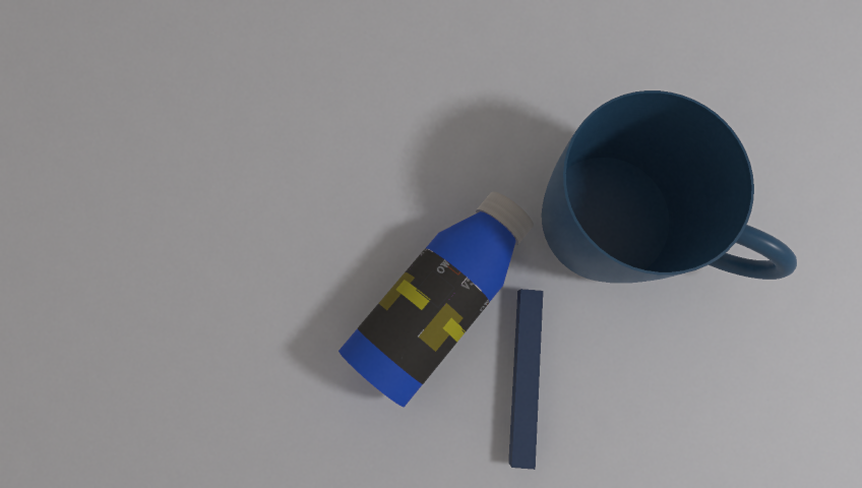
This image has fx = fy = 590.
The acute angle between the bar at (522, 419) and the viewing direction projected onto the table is 1°.
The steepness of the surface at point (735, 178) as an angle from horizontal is 89°.
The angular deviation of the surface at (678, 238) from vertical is 7°.
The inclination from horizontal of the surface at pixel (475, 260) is 8°.
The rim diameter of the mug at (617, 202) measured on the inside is 85 mm.
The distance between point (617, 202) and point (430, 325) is 140 mm.
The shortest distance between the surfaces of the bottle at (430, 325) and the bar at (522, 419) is 12 mm.
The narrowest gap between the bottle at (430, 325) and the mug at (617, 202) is 7 mm.
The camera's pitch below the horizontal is 80°.
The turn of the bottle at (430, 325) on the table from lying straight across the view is 50°.
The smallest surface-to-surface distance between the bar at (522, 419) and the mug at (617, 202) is 20 mm.
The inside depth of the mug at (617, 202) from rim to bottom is 78 mm.
